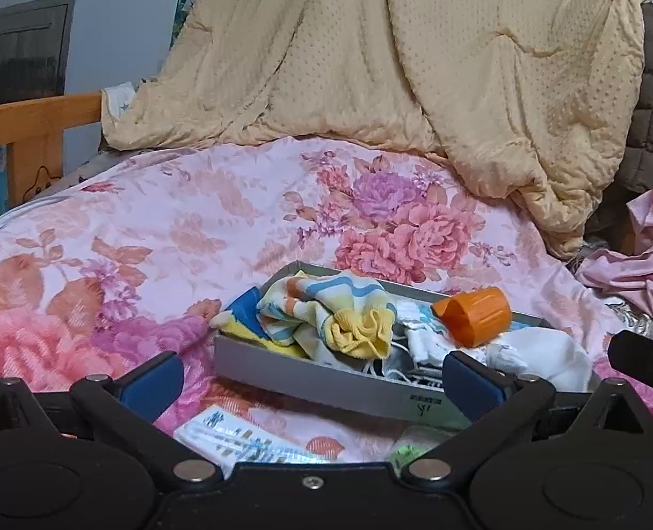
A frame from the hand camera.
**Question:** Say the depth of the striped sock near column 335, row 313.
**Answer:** Approximately 12.9 in.

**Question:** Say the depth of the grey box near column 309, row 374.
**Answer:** Approximately 11.4 in.

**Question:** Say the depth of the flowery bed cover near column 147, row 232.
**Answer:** Approximately 15.8 in.

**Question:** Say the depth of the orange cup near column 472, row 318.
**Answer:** Approximately 12.5 in.

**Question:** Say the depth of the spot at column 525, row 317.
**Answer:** Approximately 19.7 in.

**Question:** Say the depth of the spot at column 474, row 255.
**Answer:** Approximately 25.9 in.

